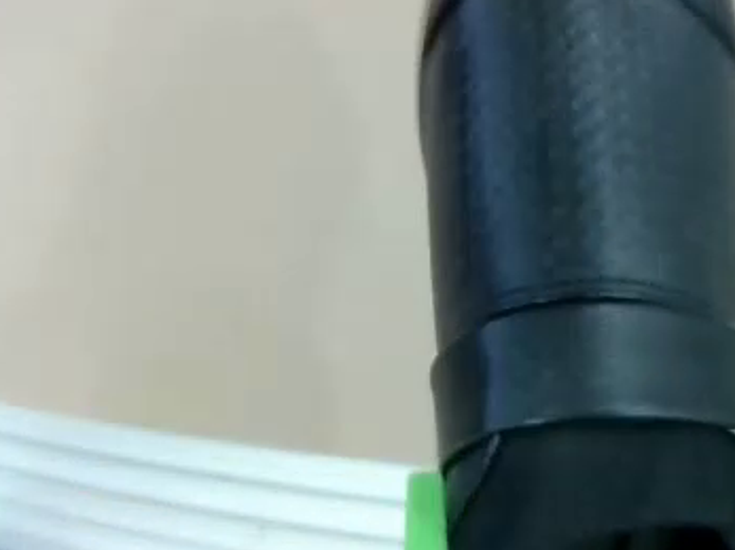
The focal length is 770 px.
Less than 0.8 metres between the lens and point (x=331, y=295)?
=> yep
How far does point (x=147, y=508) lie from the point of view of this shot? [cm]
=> 56.5 centimetres.
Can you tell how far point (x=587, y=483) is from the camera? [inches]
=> About 4.7 inches from the camera.
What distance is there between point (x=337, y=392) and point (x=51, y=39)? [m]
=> It's about 0.252 metres.
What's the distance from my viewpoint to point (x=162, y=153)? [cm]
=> Estimated at 38.5 centimetres.
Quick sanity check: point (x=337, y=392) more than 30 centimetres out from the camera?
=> yep
